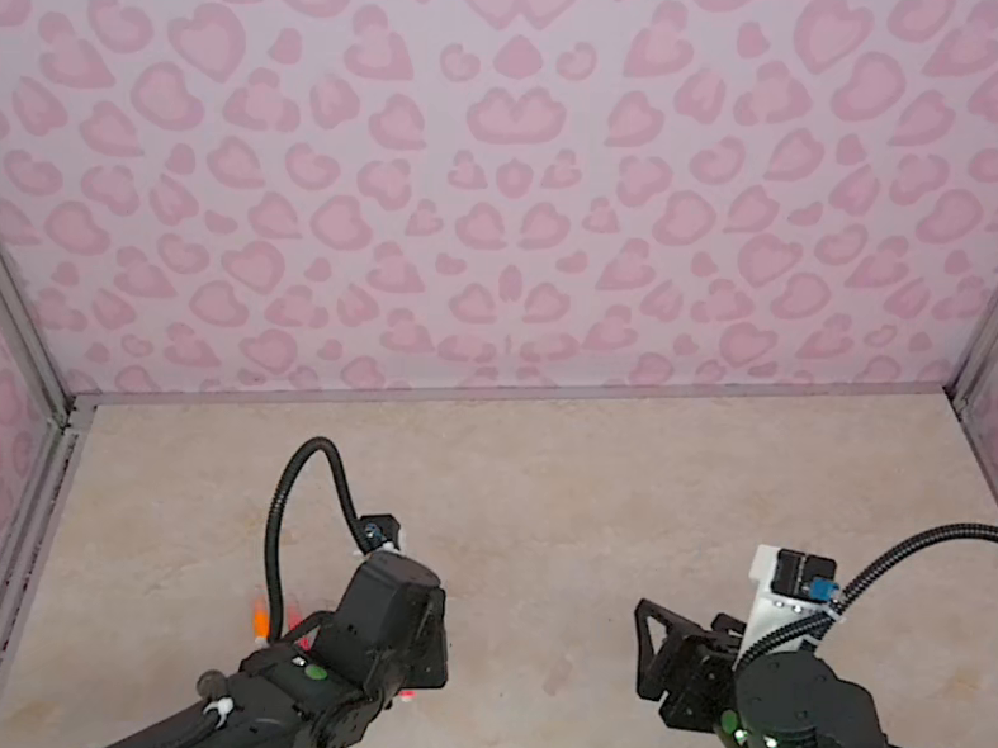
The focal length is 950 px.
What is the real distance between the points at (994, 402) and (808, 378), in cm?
23.0
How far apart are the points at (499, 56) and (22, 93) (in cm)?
48.0
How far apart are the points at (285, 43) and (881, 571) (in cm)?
72.7
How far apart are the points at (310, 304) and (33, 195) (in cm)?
32.3
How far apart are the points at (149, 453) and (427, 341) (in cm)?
37.8
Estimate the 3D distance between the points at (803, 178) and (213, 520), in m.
0.77
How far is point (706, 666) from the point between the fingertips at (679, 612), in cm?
11.0
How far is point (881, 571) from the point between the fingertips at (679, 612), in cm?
17.4
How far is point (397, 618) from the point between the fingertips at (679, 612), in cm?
22.3
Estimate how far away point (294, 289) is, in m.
1.14
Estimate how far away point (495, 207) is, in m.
1.06
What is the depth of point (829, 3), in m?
0.90
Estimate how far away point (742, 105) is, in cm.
97.7
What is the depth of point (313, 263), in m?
1.11
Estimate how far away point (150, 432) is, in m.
1.21
